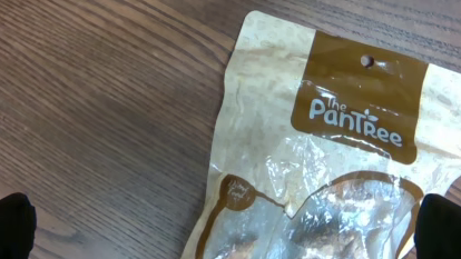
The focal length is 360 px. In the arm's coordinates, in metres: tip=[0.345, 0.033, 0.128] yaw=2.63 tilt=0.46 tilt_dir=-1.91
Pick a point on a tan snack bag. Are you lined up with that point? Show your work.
Tan snack bag: at (355, 126)
Going straight down, the gripper lands at: (234, 144)
Error right in the image ≈ 0.067 m
Error up in the image ≈ 0.013 m
Image right, in the arm's axes = (cos(yaw), sin(yaw)) = (cos(2.63), sin(2.63)) = (-0.872, 0.490)
Image up, in the arm's axes = (-sin(yaw), cos(yaw)) = (-0.490, -0.872)
Move = error right * image right + error up * image up = 0.067 * (-0.872, 0.490) + 0.013 * (-0.490, -0.872) = (-0.065, 0.021) m
Goal = tip + move = (0.345, 0.033) + (-0.065, 0.021) = (0.280, 0.054) m
Length of the move = sqrt((-0.065)^2 + 0.021^2) = 0.068 m
Lined up (within 0.02 m)? 0.068 >= 0.02, so no
